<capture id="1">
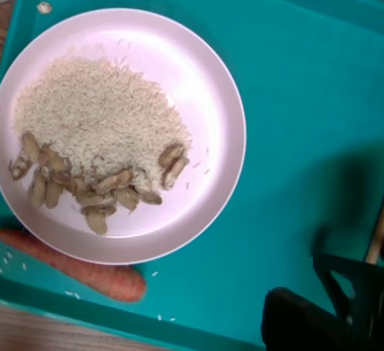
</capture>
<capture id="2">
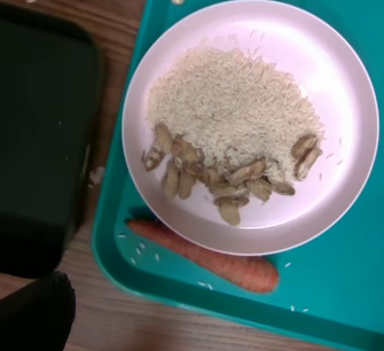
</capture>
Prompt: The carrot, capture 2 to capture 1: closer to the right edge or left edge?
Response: Left edge

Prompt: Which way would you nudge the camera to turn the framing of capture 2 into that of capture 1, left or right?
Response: Right

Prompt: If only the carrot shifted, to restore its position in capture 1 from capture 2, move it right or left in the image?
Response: Left

